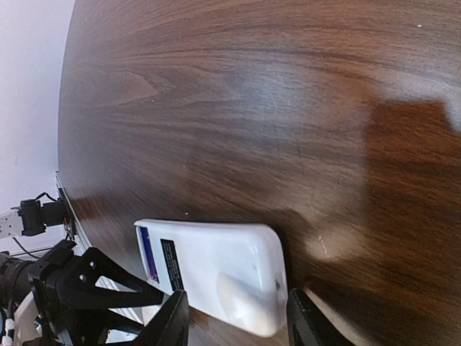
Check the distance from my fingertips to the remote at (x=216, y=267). 2.3 centimeters
